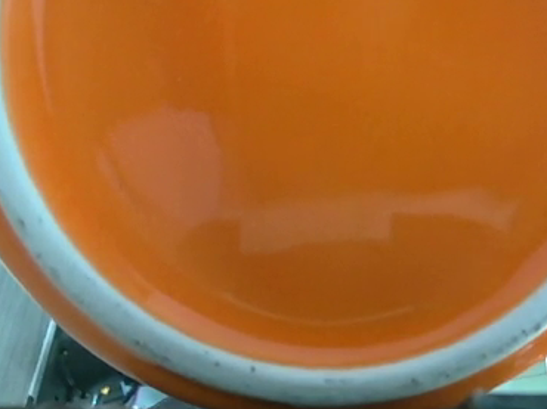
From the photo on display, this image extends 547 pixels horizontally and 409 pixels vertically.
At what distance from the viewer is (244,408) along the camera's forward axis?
0.223 feet

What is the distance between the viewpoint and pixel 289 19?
0.243ft

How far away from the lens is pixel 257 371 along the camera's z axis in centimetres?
6.6

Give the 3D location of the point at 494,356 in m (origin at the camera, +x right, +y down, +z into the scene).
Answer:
(0.026, 0.018, 0.064)

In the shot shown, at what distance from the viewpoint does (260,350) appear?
0.224ft

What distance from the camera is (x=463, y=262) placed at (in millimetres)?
69

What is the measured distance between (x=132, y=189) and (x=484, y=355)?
0.047m

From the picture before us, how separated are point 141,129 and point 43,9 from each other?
17mm

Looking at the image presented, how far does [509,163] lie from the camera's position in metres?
0.069

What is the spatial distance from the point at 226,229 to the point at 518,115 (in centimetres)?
3.9

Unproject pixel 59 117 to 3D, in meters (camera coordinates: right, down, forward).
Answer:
(-0.025, -0.010, 0.073)

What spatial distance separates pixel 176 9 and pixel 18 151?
2.5 centimetres

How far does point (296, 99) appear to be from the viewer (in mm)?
74

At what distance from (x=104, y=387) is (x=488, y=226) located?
2.077 ft

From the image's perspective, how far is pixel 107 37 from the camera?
0.244 ft

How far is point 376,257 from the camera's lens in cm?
7.2

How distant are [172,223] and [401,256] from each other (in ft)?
0.096

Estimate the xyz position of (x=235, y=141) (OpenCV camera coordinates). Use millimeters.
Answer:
(-5, -8, 75)
